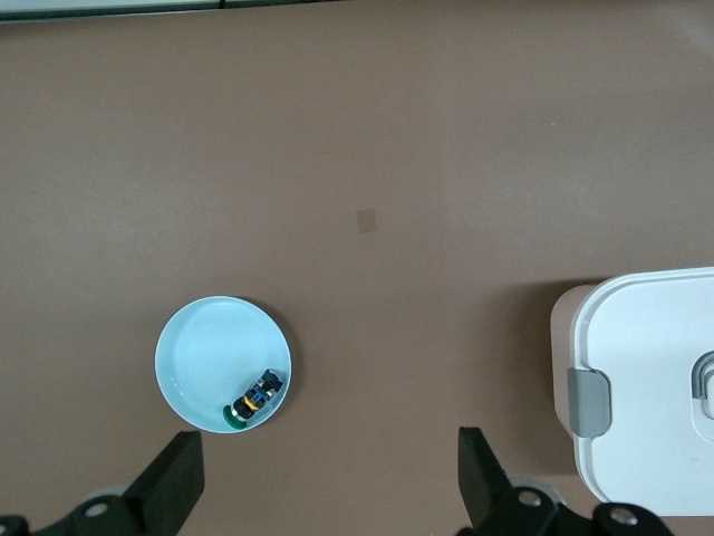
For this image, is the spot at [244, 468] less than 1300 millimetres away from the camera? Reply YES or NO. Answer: YES
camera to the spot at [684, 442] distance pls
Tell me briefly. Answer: The z-distance from the camera to the spot at [684, 442] is 402 millimetres.
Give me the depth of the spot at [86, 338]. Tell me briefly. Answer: The spot at [86, 338] appears at a camera distance of 601 millimetres.
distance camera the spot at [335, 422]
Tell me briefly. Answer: From the lens, the spot at [335, 422] is about 584 millimetres away.
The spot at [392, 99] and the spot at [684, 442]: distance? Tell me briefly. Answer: The distance of the spot at [392, 99] from the spot at [684, 442] is about 490 millimetres.
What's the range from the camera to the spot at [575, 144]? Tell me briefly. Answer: The distance between the lens and the spot at [575, 144] is 547 millimetres.
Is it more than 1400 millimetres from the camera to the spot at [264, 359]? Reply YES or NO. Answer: NO
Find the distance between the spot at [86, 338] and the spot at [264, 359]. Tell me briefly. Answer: Measured point to point, the spot at [86, 338] and the spot at [264, 359] are 257 millimetres apart.
